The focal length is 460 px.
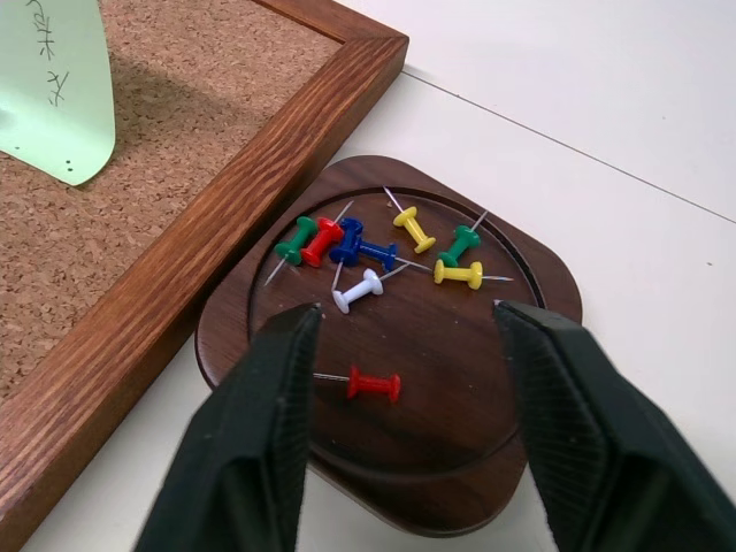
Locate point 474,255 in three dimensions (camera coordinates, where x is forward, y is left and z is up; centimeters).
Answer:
(13.8, -3.4, 0.6)

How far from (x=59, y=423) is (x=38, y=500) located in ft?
0.051

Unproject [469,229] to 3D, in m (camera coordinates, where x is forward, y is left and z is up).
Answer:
(0.136, -0.032, 0.014)

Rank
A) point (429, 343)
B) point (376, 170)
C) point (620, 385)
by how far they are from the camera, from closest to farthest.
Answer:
point (620, 385) → point (429, 343) → point (376, 170)

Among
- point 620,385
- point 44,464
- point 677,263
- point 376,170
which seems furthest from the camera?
point 677,263

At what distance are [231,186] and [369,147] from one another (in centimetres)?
5.6

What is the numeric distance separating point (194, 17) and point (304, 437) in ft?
0.519

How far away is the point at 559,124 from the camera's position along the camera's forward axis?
0.189 meters

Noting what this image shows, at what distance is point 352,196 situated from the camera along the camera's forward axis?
0.140 metres

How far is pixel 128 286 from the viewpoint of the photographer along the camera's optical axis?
111 millimetres

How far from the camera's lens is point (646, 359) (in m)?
0.141

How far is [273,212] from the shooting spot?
0.134 meters

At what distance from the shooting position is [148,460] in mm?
106

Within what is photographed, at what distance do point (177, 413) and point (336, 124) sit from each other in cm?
9.8

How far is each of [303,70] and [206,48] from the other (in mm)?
35

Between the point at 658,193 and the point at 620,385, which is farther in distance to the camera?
the point at 658,193

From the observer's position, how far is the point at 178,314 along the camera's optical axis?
0.363 ft

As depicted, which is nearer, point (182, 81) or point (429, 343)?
point (429, 343)

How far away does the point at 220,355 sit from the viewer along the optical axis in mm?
109

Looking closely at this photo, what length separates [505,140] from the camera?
0.585 feet

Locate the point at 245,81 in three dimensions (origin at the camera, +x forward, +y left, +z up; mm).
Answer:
(153, 40, 66)

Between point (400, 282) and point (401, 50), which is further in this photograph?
point (401, 50)

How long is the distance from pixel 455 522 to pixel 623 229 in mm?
125
